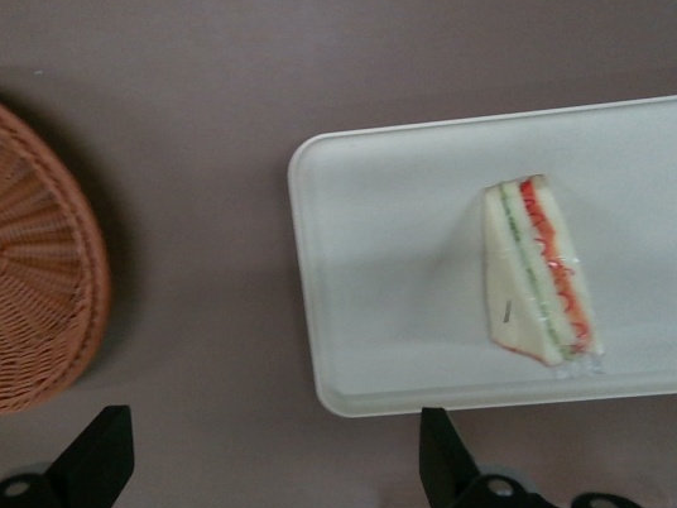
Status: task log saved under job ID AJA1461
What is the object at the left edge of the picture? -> It is a round, reddish-brown woven basket.
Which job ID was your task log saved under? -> Job ID AJA1461
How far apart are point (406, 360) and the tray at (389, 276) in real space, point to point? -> approx. 8.6 centimetres
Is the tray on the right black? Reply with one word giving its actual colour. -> White
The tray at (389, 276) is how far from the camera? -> approx. 42.6 centimetres
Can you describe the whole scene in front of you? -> A white rectangular tray holding a wrapped wedge-shaped sandwich sits on a plain greyish-brown surface. Part of a round woven basket is visible on the left, and my black gripper fingers show along the bottom edge.
